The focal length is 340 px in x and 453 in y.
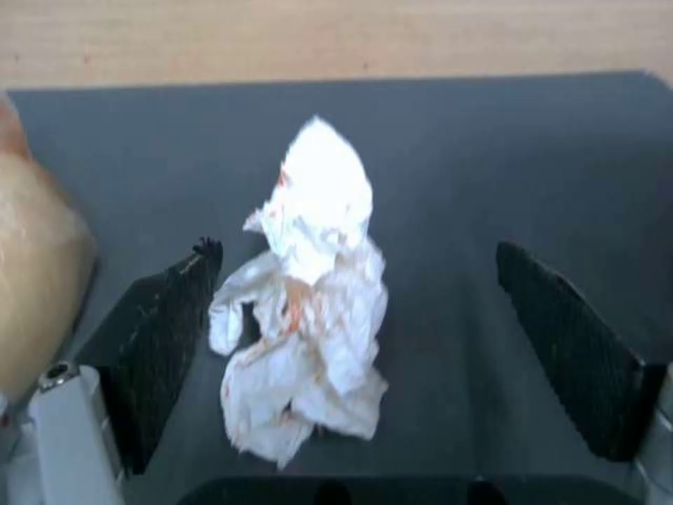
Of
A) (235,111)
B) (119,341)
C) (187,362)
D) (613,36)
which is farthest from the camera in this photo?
(613,36)

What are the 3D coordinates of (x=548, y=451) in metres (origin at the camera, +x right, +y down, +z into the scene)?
(0.071, 0.051, 0.113)

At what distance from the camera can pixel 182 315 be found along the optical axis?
10.0 centimetres

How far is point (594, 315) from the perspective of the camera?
0.083 meters

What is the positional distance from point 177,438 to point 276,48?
19.4 centimetres

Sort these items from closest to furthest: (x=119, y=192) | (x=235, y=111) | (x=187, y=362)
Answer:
(x=187, y=362) < (x=119, y=192) < (x=235, y=111)

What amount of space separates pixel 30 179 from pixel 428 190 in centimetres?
16.0

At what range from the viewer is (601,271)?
15.5cm

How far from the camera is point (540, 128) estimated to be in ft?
0.688

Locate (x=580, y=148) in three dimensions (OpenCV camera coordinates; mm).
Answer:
(146, -45, 203)

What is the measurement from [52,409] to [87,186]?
0.391 feet

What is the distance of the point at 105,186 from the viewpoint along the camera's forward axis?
0.514 ft

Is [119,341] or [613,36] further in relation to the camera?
[613,36]

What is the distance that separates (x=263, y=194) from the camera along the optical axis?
16.0 cm

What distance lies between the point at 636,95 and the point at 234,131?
0.280 m

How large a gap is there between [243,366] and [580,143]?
0.712 ft

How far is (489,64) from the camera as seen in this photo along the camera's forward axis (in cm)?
24.5

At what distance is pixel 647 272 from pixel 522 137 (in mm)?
81

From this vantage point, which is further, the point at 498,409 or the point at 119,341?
the point at 498,409

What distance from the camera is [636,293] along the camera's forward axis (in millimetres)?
150

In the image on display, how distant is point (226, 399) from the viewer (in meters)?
0.103

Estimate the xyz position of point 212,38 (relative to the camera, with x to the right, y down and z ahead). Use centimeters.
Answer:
(-8.5, -10.8, 23.1)

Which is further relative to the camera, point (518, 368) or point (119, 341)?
point (518, 368)
